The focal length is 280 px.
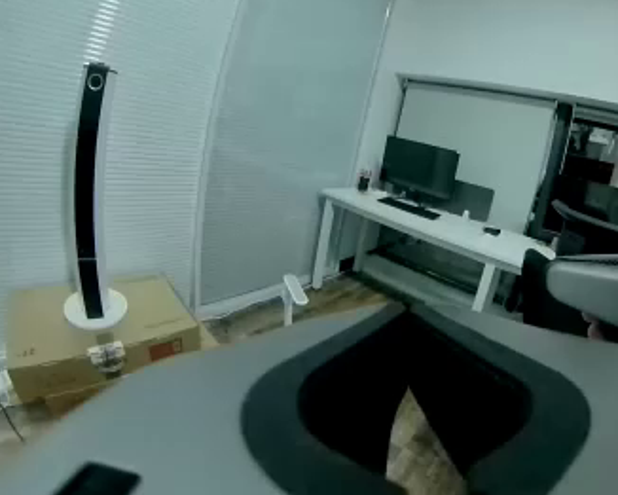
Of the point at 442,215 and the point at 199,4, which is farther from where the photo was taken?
the point at 442,215

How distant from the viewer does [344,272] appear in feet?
8.380

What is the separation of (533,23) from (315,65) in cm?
159.2

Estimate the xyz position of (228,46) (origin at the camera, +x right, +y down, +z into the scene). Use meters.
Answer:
(-0.440, -0.888, 1.169)

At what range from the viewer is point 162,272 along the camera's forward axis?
1.479m

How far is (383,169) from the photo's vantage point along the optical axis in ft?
6.971

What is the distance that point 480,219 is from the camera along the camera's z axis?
5.573 feet

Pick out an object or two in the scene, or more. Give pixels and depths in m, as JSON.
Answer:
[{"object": "monitor", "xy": [419, 167], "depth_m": 1.850}]

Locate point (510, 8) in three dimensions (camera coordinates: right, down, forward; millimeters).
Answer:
(1345, -1676, 1196)

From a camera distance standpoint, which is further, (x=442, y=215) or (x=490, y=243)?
(x=442, y=215)

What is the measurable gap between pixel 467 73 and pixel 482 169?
76.3cm

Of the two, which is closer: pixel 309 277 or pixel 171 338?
pixel 171 338

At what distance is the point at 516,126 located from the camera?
1527mm

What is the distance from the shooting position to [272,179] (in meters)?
1.707

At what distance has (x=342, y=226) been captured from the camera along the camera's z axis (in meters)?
2.343

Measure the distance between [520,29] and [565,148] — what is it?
96.6 cm

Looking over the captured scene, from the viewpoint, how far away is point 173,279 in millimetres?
1543

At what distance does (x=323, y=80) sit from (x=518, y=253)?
1549 millimetres
